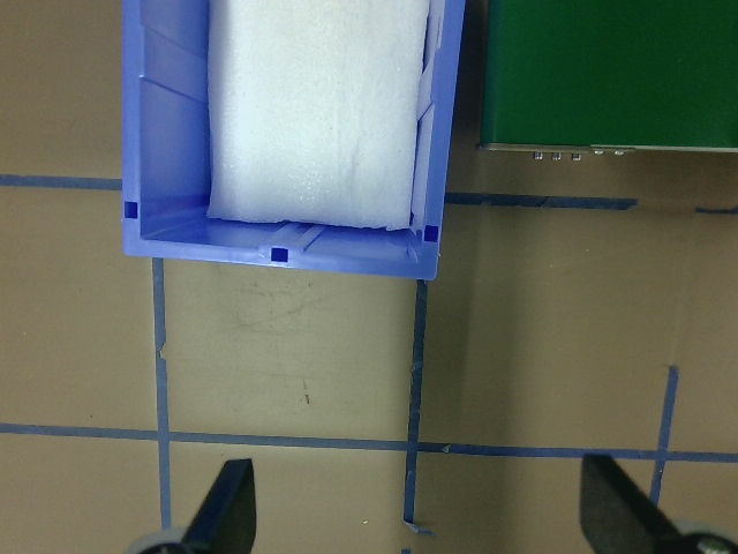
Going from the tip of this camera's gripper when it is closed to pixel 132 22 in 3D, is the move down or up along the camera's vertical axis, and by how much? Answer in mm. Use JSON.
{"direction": "up", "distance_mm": 208}

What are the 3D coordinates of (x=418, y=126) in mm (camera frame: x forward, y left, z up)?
(425, -36, 121)

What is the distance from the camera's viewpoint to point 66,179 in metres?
0.47

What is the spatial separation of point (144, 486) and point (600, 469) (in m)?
0.51

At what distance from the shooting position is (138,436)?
515 mm

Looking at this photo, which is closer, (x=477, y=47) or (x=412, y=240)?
(x=412, y=240)

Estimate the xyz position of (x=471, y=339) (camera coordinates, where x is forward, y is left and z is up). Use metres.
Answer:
(0.493, -0.091, -0.056)

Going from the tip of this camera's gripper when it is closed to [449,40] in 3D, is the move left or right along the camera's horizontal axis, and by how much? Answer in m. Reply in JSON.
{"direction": "right", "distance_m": 0.033}

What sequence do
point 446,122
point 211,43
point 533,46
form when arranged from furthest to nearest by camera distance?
1. point 211,43
2. point 533,46
3. point 446,122

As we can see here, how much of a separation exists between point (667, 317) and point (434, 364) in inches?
8.53

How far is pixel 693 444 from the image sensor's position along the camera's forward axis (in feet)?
1.68

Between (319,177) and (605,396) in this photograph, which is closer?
(319,177)

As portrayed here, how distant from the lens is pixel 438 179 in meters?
0.33

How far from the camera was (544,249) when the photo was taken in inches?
18.77

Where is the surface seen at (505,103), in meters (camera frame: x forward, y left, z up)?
(0.382, -0.095, 0.126)

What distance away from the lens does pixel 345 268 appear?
1.108 feet

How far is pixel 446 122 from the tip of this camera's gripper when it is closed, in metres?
0.22

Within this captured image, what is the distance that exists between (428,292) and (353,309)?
0.230 ft

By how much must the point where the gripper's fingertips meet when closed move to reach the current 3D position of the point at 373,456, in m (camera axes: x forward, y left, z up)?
(0.357, 0.011, -0.114)

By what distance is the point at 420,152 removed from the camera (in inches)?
15.42

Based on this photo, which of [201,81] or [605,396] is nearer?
[201,81]

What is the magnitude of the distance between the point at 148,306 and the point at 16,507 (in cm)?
25.7

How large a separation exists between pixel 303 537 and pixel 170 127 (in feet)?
1.33

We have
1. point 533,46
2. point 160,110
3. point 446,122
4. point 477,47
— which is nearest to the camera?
point 446,122

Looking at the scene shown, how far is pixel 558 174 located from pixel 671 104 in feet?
0.34

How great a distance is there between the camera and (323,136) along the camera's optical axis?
1.395 feet

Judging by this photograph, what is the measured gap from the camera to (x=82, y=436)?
51.6cm
